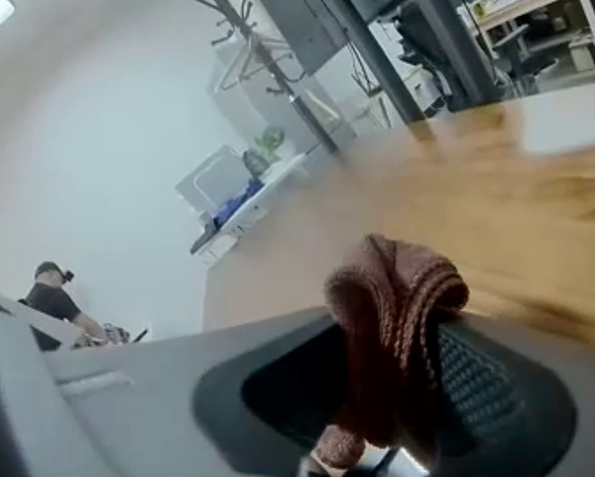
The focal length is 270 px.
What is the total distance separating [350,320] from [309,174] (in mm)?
772

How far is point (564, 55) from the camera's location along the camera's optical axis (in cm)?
124.1

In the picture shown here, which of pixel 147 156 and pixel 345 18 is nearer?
pixel 345 18

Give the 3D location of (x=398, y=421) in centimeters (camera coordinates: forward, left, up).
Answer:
(9.7, -3.5, -7.7)

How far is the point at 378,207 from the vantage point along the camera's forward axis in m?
0.36

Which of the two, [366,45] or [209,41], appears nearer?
[366,45]

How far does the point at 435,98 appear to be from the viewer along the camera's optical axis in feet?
8.11

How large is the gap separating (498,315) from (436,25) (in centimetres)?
44.4

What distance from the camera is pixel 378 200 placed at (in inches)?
14.70

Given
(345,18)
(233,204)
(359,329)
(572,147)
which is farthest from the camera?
(233,204)

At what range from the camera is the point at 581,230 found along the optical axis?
11.4 cm

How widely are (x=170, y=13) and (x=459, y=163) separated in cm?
261.5

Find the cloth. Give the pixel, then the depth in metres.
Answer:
(391, 331), 0.094 metres

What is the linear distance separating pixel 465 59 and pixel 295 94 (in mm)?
848

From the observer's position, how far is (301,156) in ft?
3.85

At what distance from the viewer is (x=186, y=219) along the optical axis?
216.8 centimetres

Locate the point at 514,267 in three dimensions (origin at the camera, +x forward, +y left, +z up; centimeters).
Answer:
(14.7, -14.6, -2.8)

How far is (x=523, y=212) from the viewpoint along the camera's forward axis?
0.16m
